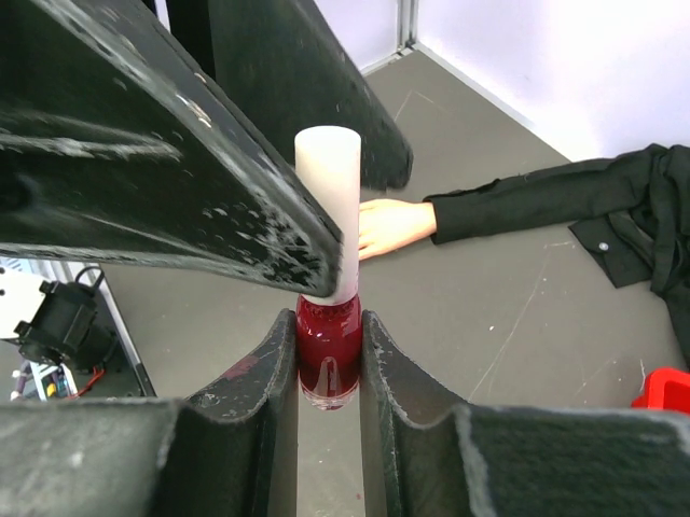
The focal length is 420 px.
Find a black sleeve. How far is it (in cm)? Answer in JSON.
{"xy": [588, 189], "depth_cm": 59.5}
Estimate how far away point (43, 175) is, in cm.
8.2
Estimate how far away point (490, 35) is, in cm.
72.3
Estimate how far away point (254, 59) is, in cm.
11.1
